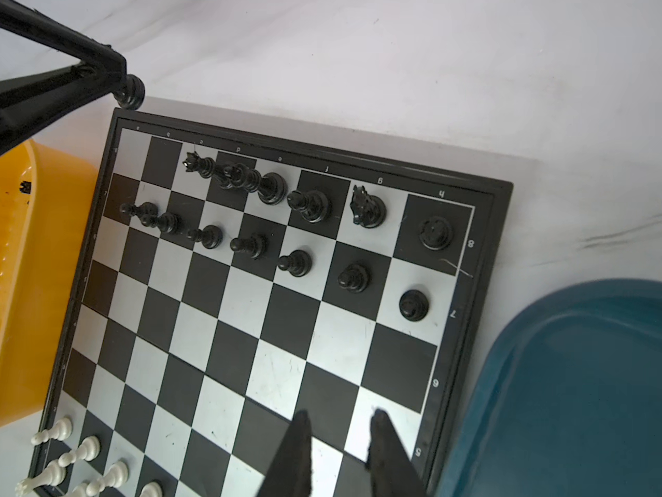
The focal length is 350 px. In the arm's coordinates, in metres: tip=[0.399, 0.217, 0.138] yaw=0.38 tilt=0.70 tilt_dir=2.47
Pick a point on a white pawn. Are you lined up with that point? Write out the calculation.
White pawn: at (151, 495)
Going straight down, the gripper lands at: (405, 353)
Offset right in the image ≈ -0.178 m
Offset up in the image ≈ -0.101 m
Image right, in the arm's axes = (cos(yaw), sin(yaw)) = (cos(0.38), sin(0.38)) = (0.929, 0.371)
Image up, in the arm's axes = (-sin(yaw), cos(yaw)) = (-0.371, 0.929)
Move = offset right * image right + offset up * image up = -0.178 * (0.929, 0.371) + (-0.101) * (-0.371, 0.929) = (-0.128, -0.160) m
New position = tip + move = (0.399, 0.217) + (-0.128, -0.160) = (0.271, 0.057) m
Length of the move = sqrt((-0.128)^2 + (-0.160)^2) = 0.205 m
Lined up (within 0.02 m)? 0.205 >= 0.02, so no
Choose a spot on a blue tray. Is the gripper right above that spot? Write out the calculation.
Blue tray: at (656, 417)
Going straight down, the gripper lands at: (405, 353)
Offset right in the image ≈ 0.112 m
Offset up in the image ≈ -0.022 m
Image right, in the arm's axes = (cos(yaw), sin(yaw)) = (cos(0.38), sin(0.38)) = (0.929, 0.371)
Image up, in the arm's axes = (-sin(yaw), cos(yaw)) = (-0.371, 0.929)
Move = offset right * image right + offset up * image up = 0.112 * (0.929, 0.371) + (-0.022) * (-0.371, 0.929) = (0.112, 0.021) m
New position = tip + move = (0.399, 0.217) + (0.112, 0.021) = (0.511, 0.238) m
Length of the move = sqrt(0.112^2 + 0.021^2) = 0.114 m
Lined up (within 0.02 m)? 0.114 >= 0.02, so no
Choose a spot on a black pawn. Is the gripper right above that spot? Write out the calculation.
Black pawn: at (296, 264)
Going straight down, the gripper lands at: (405, 353)
Offset right in the image ≈ -0.059 m
Offset up in the image ≈ 0.046 m
Image right, in the arm's axes = (cos(yaw), sin(yaw)) = (cos(0.38), sin(0.38)) = (0.929, 0.371)
Image up, in the arm's axes = (-sin(yaw), cos(yaw)) = (-0.371, 0.929)
Move = offset right * image right + offset up * image up = -0.059 * (0.929, 0.371) + 0.046 * (-0.371, 0.929) = (-0.072, 0.021) m
New position = tip + move = (0.399, 0.217) + (-0.072, 0.021) = (0.327, 0.238) m
Length of the move = sqrt((-0.072)^2 + 0.021^2) = 0.075 m
Lined up (within 0.02 m)? 0.075 >= 0.02, so no
